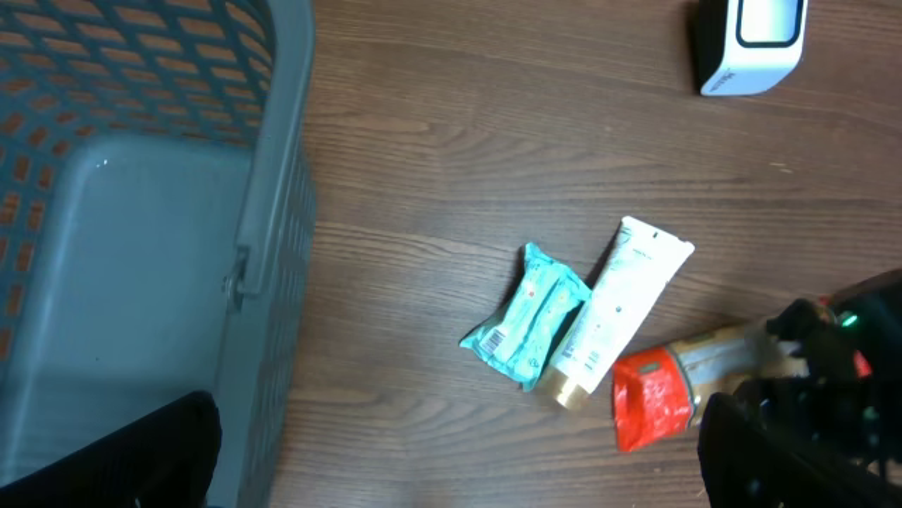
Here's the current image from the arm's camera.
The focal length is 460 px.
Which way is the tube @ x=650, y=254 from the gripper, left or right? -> right
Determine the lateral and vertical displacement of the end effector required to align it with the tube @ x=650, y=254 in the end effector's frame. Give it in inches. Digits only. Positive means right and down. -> (7.8, 5.1)
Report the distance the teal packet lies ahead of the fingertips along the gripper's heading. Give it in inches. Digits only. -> 11.5
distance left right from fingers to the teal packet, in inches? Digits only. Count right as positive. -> 2.1
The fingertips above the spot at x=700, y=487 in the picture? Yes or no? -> yes
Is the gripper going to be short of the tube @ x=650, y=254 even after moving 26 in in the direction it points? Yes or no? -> no
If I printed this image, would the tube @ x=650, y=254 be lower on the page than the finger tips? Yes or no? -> no
